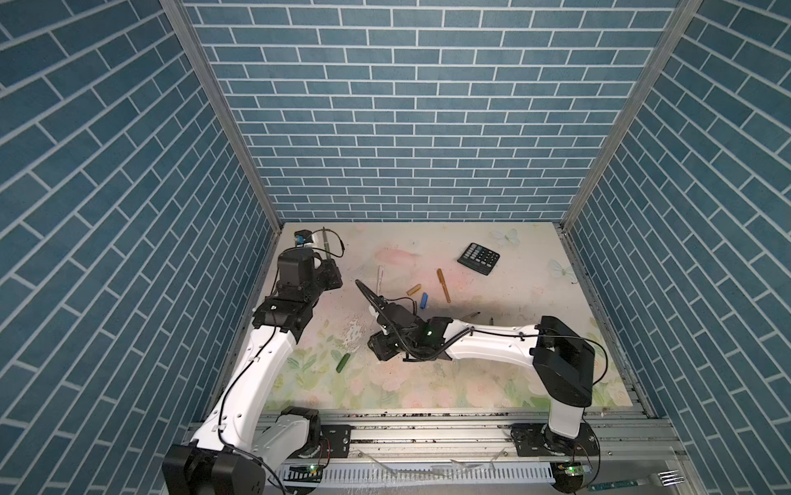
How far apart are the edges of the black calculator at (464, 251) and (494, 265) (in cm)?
11.6
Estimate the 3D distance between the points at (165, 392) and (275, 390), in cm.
24.4
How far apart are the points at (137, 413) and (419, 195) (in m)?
0.973
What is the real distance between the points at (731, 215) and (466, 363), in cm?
69.1
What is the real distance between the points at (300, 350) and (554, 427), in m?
0.691
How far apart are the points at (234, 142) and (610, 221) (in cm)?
124.6
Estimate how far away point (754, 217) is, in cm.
58.5
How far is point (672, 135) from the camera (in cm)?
77.0
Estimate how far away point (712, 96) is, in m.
0.674
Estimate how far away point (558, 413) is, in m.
0.589
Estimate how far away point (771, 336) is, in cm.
56.0
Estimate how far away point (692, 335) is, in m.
0.717
